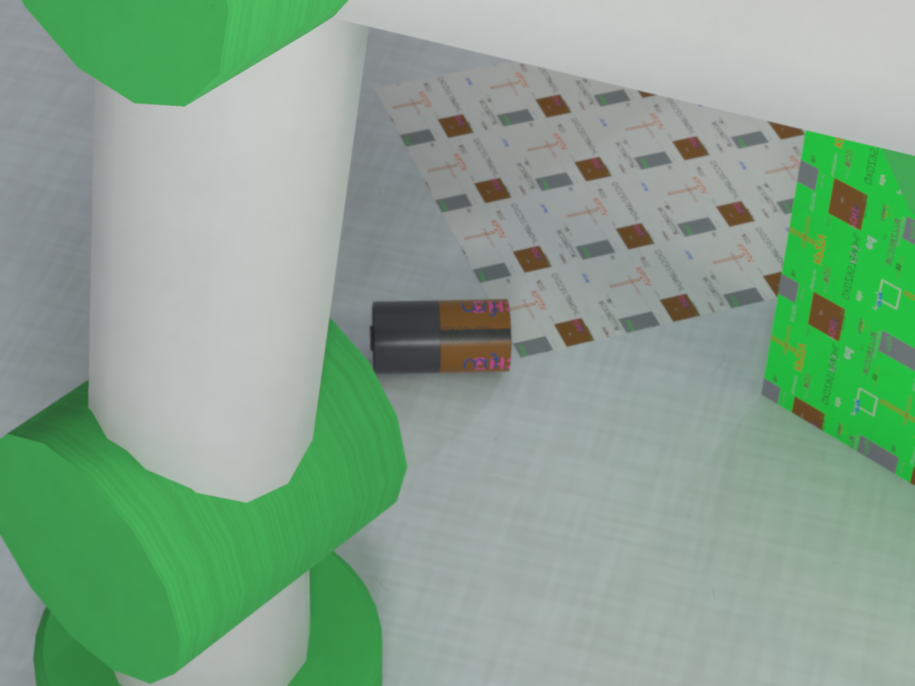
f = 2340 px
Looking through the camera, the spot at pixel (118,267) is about 713 mm away.
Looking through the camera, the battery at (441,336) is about 1033 mm away.
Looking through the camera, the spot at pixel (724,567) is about 977 mm away.
